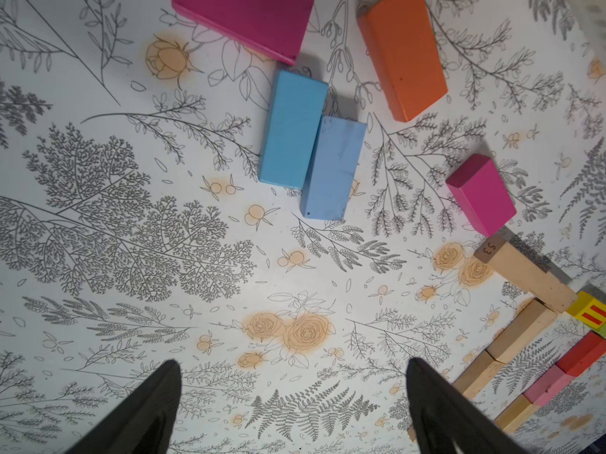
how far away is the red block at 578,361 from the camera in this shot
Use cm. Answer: 33.2
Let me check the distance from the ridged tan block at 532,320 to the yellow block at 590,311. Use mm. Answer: 78
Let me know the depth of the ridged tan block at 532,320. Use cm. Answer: 27.3
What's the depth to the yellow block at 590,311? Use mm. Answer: 285
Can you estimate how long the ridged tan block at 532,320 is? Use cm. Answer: 7.4
